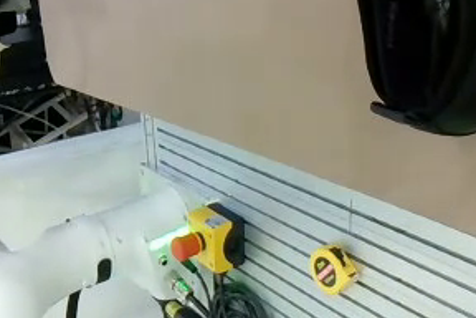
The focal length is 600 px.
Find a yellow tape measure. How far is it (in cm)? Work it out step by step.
Location: (334, 270)
Endpoints: (314, 252), (347, 285)
Apparent size = sqrt((347 - 314)^2 + (285 - 252)^2) = 47 px
Real size: about 5.9 cm
Depth = focal length * real size / apparent size = 600 * 5.9 / 47 = 75.3 cm
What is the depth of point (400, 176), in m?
0.430
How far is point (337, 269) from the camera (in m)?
0.700
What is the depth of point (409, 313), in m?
0.646
